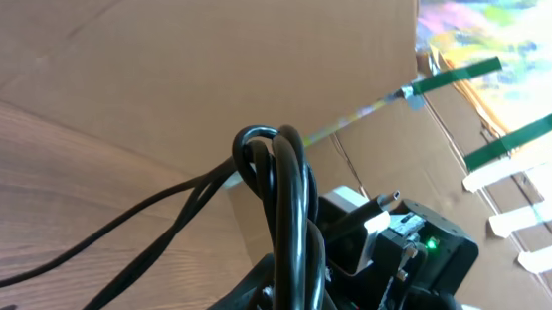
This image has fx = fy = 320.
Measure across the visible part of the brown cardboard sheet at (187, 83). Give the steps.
Physical size ≈ 95.3 cm
Endpoints: (8, 83), (404, 83)
Size in the image = 404 - 8 = 396 px
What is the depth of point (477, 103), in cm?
99.6
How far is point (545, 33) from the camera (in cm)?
99.0
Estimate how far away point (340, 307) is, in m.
0.199
